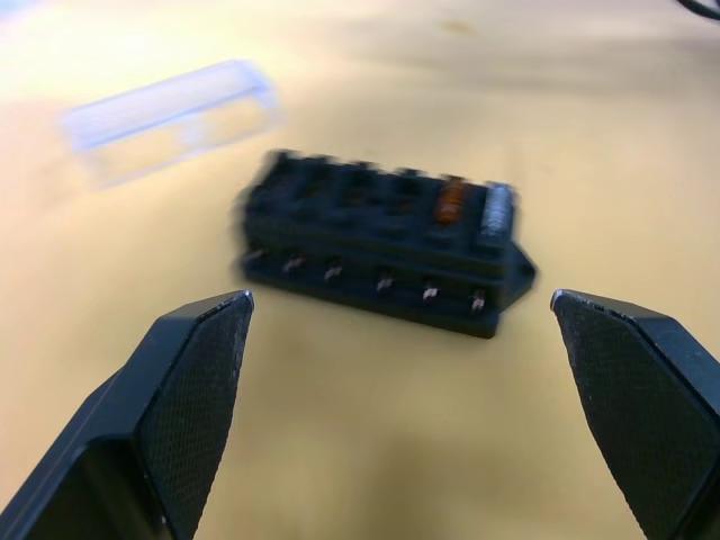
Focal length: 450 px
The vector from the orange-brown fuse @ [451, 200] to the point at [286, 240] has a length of 0.06 m.
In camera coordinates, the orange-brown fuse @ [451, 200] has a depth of 0.15 m.
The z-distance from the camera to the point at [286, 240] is 0.15 m.
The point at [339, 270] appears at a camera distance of 0.15 m.
